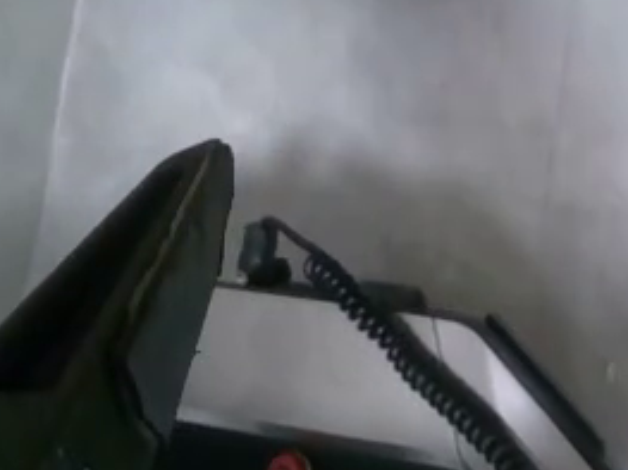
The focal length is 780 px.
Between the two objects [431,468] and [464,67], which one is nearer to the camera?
[431,468]

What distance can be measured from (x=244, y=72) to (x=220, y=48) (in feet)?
0.129

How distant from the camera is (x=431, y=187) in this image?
763 millimetres

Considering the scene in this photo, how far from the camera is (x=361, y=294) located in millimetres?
527

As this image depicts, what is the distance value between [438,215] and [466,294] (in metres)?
0.081

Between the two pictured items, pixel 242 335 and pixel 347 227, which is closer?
pixel 242 335

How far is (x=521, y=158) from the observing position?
0.727m

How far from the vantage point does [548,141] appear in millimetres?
717

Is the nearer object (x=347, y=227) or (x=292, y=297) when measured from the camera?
(x=292, y=297)

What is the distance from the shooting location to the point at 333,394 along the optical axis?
530 millimetres

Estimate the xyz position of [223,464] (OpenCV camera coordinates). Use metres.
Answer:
(-0.058, 0.155, 0.570)

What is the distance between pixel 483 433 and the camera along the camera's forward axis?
489mm

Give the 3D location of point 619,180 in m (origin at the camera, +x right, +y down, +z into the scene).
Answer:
(0.280, -0.050, 0.687)

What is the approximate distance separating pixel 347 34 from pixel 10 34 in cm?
34.3

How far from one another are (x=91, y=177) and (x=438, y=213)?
395mm

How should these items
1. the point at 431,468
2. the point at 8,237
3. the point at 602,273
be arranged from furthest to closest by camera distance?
the point at 8,237 → the point at 602,273 → the point at 431,468

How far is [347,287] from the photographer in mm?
536

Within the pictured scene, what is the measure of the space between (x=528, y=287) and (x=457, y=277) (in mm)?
70

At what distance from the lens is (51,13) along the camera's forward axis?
0.906 m

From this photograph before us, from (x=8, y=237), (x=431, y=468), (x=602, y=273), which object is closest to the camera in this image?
(x=431, y=468)

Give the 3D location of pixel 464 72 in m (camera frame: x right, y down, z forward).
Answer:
(0.147, -0.159, 0.752)

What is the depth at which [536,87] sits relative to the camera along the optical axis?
72.2cm

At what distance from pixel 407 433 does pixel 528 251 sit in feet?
0.909
